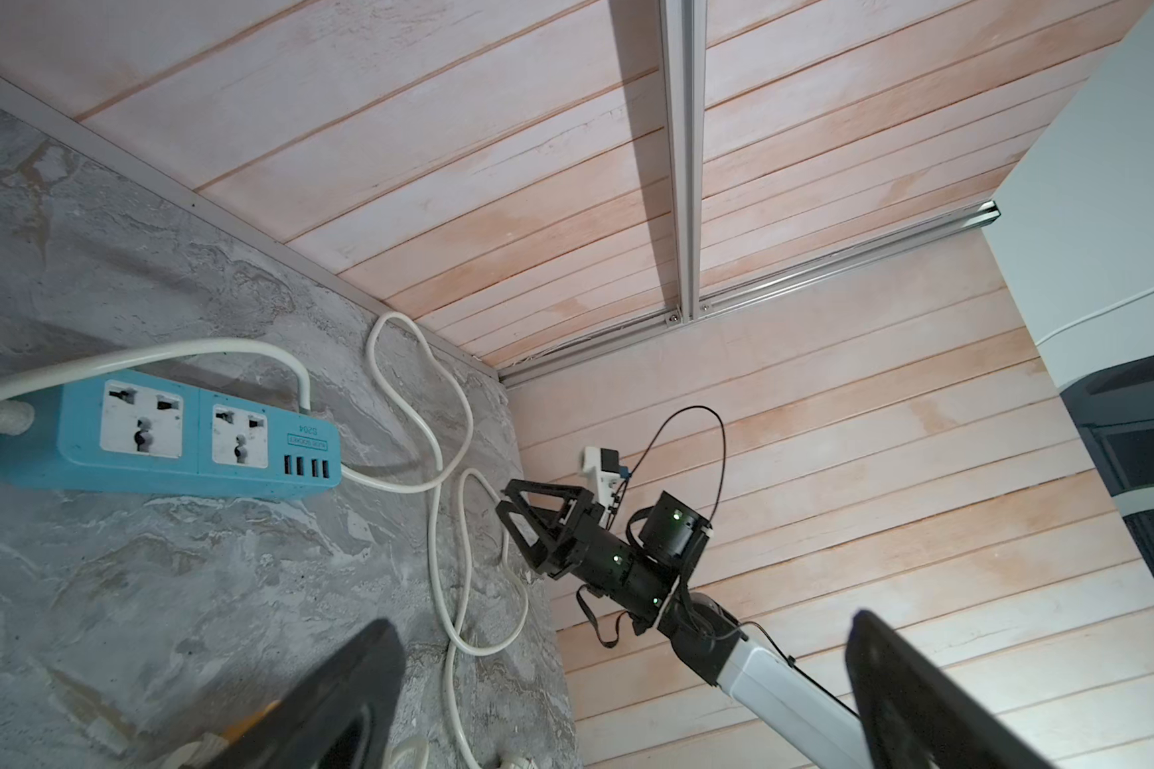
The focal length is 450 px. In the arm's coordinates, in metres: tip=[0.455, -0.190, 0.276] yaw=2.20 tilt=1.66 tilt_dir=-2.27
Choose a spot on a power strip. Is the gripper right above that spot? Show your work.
Power strip: pixel (126, 430)
Going straight down, the gripper lands: left of the picture
Gap right in the picture ~ -0.089 m (as if seen from straight overhead; perspective puts the point's pixel right of the landing spot)
Gap up in the picture ~ 0.121 m
Picture right, in the arm's axes = (cos(yaw), sin(yaw)) = (cos(2.20), sin(2.20)) = (-0.589, 0.808)
Picture up, in the arm's axes = (-sin(yaw), cos(yaw)) = (-0.808, -0.589)
Move = gap right * picture right + gap up * picture up = -0.089 * (-0.589, 0.808) + 0.121 * (-0.808, -0.589) = (-0.045, -0.143) m
Target = tip + move = (0.455, -0.190) + (-0.045, -0.143) = (0.410, -0.333) m
Distance to move = sqrt((-0.045)**2 + (-0.143)**2) = 0.150 m
Lined up (within 0.02 m)? 0.150 >= 0.02, so no
